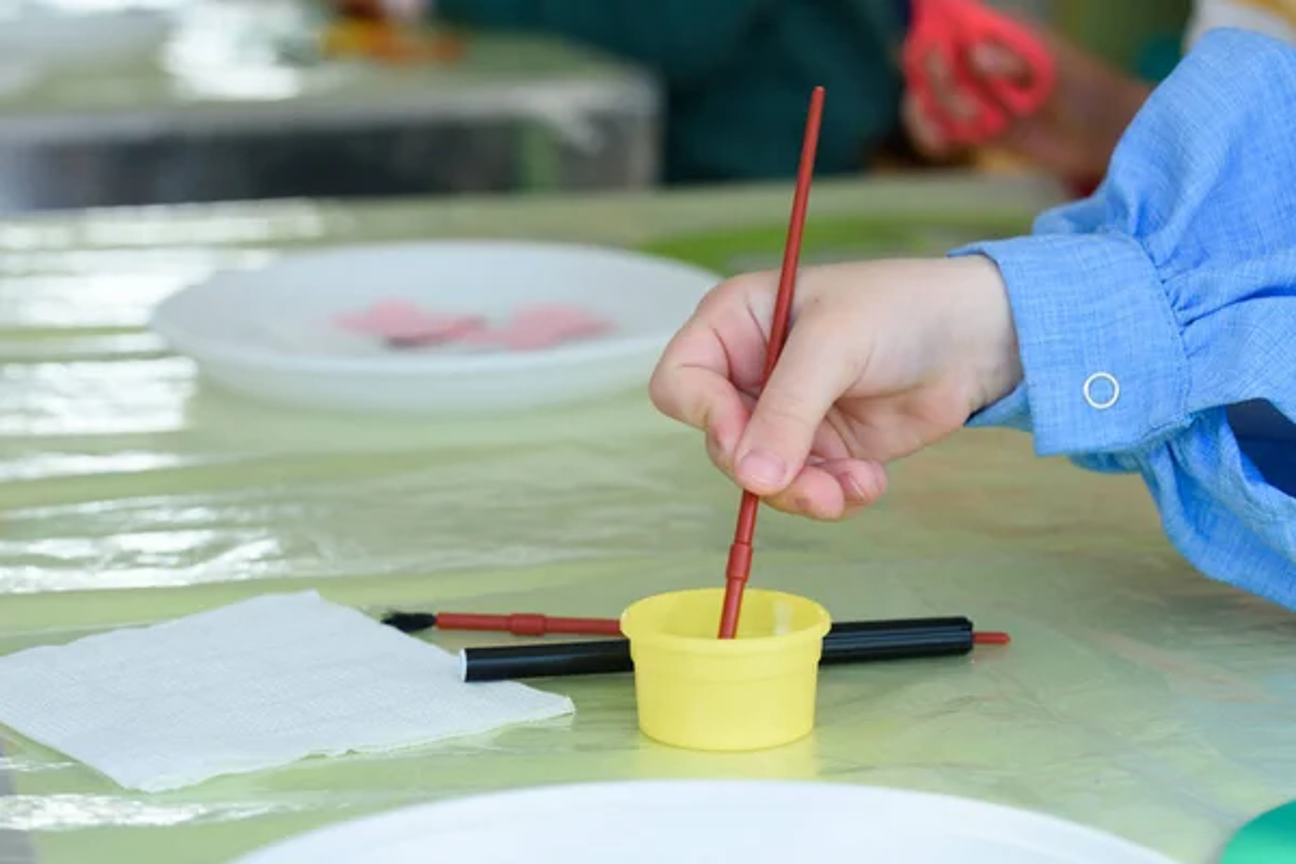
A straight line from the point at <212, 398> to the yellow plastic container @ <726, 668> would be 0.401 m long.
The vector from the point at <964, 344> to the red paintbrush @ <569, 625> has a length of 0.133 m.
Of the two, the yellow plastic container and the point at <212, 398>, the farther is the point at <212, 398>.
